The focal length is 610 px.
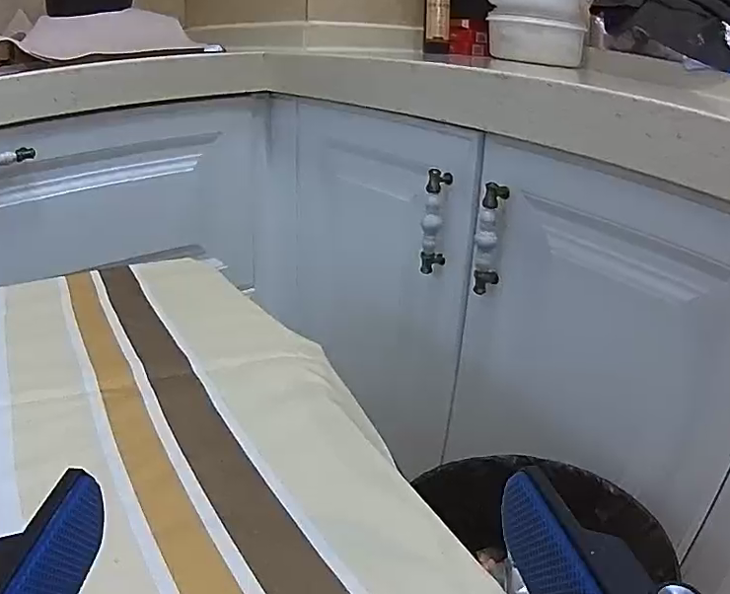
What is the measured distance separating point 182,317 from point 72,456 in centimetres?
17.0

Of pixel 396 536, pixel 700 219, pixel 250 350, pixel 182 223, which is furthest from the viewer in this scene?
pixel 182 223

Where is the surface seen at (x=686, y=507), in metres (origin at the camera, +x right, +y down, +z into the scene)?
(0.306, 0.192, 0.491)

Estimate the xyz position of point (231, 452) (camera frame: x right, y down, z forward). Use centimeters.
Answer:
(-6.7, 7.9, 29.9)

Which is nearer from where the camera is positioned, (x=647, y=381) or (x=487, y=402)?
(x=647, y=381)

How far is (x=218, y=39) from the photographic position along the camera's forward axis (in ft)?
3.701

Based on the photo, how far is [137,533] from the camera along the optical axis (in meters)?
0.240

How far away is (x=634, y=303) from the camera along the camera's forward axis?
0.503m

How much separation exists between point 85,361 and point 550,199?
42.2 cm

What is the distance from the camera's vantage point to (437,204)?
24.69 inches

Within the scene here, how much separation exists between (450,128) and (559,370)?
0.885 feet

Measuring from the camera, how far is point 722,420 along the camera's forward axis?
0.453 metres

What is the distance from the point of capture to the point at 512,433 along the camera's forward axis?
0.654 metres

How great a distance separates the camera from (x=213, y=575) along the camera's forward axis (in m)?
0.224

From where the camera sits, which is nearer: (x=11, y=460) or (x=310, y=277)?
(x=11, y=460)

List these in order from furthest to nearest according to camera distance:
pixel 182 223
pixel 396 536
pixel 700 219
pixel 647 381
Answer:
pixel 182 223
pixel 647 381
pixel 700 219
pixel 396 536

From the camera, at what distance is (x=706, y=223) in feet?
1.415

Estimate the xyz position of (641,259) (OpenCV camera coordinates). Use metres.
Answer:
(0.240, -0.034, 0.489)

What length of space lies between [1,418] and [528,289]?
18.94 inches

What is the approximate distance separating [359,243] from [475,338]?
211mm

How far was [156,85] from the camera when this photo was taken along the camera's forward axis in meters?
0.721

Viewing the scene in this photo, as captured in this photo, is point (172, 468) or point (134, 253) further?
point (134, 253)

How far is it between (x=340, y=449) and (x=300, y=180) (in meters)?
0.604
